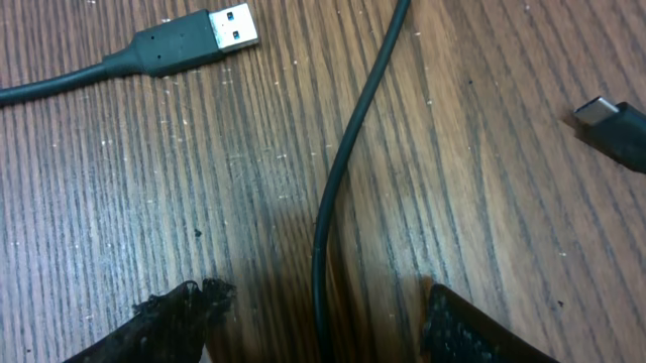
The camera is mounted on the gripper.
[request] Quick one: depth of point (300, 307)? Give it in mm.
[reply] around 100 mm
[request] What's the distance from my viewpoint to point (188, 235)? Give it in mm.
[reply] around 104 mm
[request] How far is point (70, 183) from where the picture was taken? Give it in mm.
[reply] around 106 mm
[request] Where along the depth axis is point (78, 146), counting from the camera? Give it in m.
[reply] around 0.107 m
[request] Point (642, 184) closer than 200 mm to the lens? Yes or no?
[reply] yes
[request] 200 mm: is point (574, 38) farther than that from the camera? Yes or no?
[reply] no
